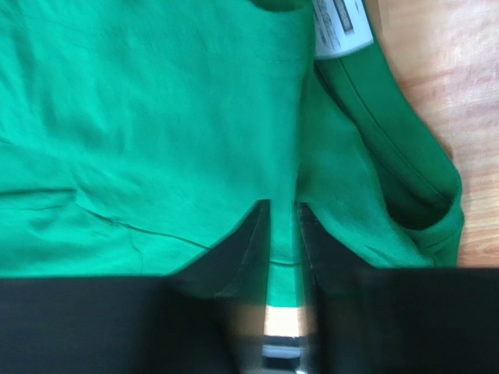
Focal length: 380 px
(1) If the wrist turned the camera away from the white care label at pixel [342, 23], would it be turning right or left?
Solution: left
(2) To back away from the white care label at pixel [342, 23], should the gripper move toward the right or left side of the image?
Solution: left
